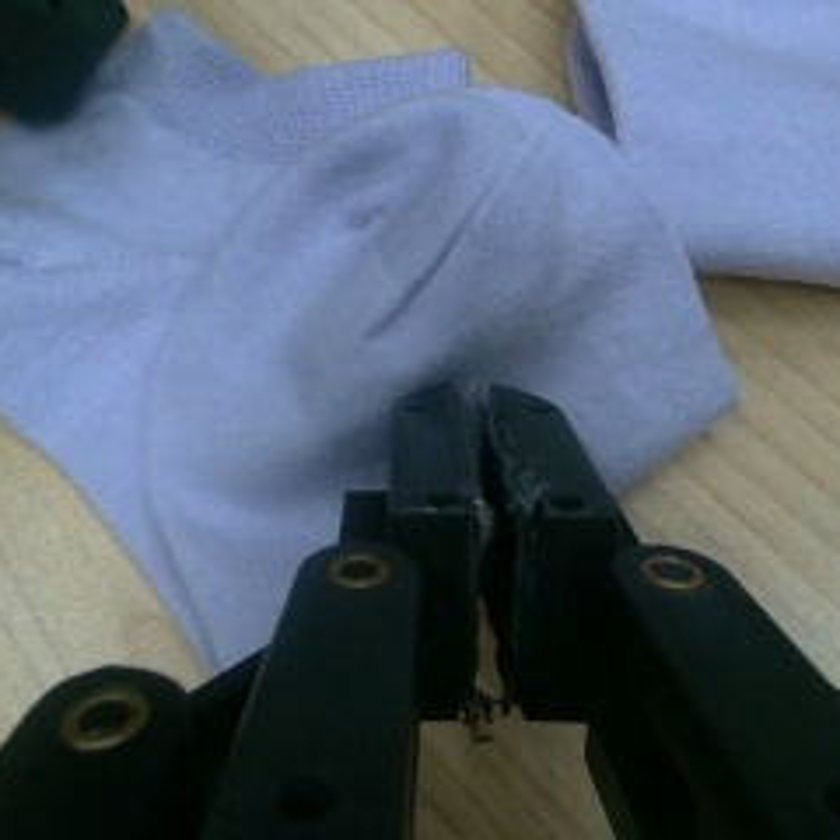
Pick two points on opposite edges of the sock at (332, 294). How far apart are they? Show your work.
Actual span ~ 8.5 cm
Endpoints: (75, 481), (574, 120)
Span in the image = sqrt((574 - 75)**2 + (481 - 120)**2) = 616 px
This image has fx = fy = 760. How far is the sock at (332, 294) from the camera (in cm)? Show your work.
Depth = focal length * actual span / span in the image = 760 * 8.5 / 616 = 10.5 cm
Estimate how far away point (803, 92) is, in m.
0.115
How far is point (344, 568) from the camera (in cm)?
7.2
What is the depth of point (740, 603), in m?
0.066
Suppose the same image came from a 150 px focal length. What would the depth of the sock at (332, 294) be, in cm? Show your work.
Depth = focal length * actual span / span in the image = 150 * 8.5 / 616 = 2.1 cm
